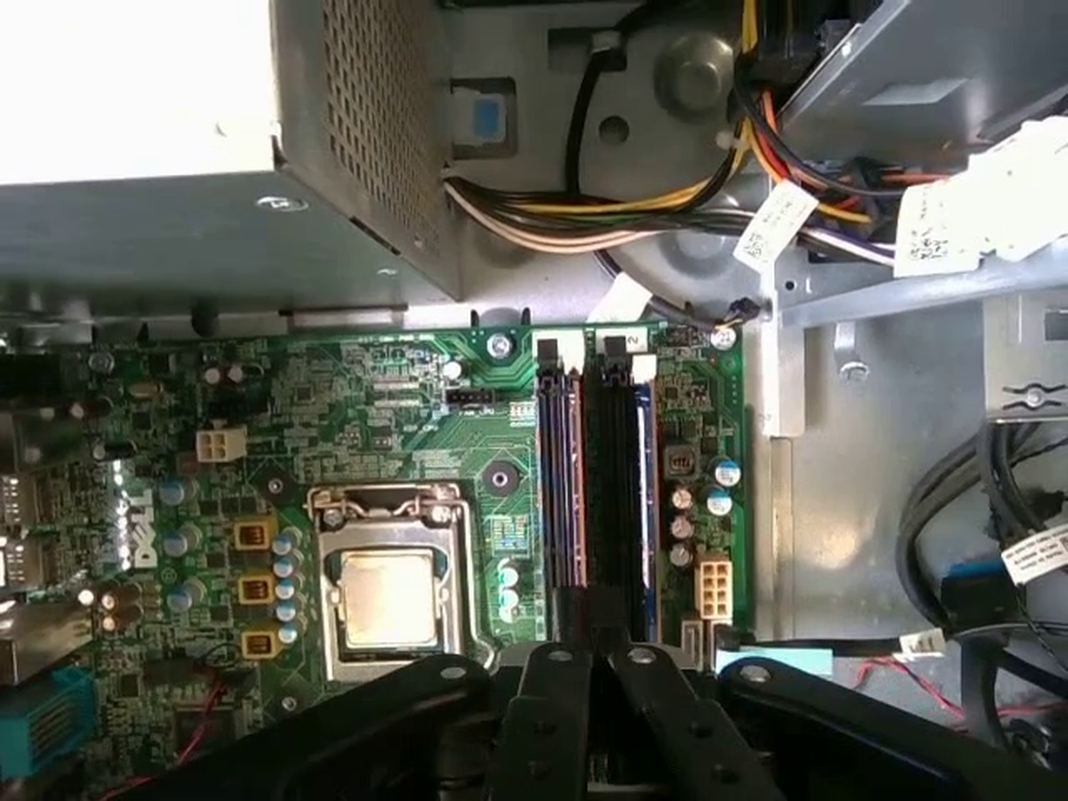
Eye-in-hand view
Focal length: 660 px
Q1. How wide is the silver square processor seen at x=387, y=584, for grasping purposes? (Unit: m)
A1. 0.030m

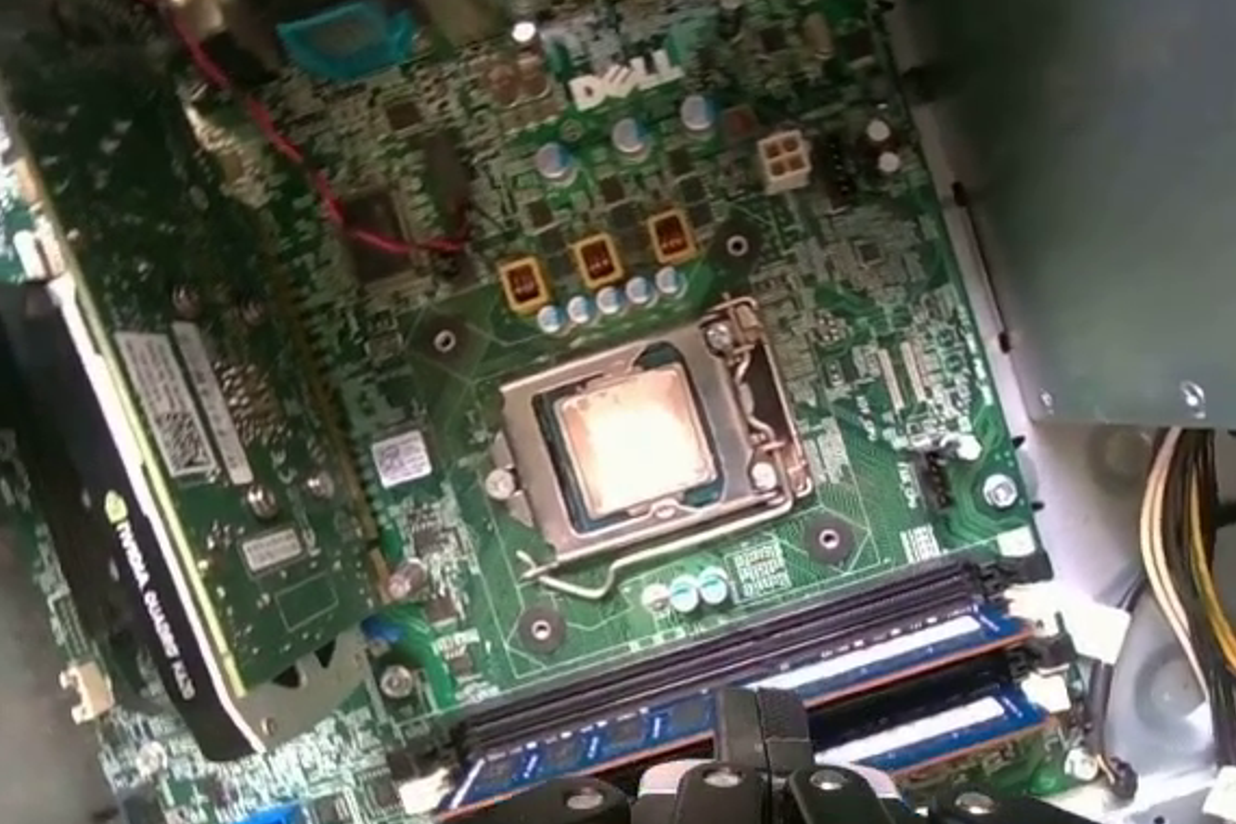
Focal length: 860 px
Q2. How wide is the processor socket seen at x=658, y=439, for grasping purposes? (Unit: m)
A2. 0.050m

